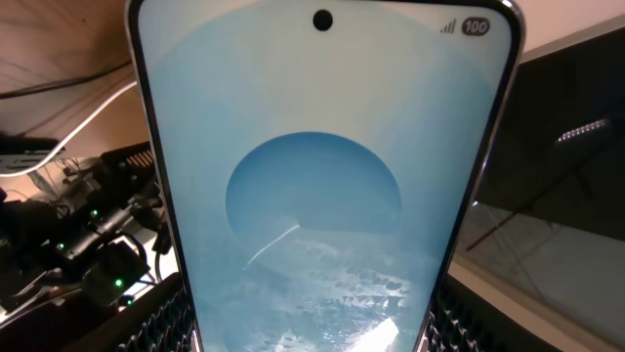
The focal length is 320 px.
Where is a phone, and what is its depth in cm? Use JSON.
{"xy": [324, 101], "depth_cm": 6.1}
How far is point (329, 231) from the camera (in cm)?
7.6
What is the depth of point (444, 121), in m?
0.062
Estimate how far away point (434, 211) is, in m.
0.072
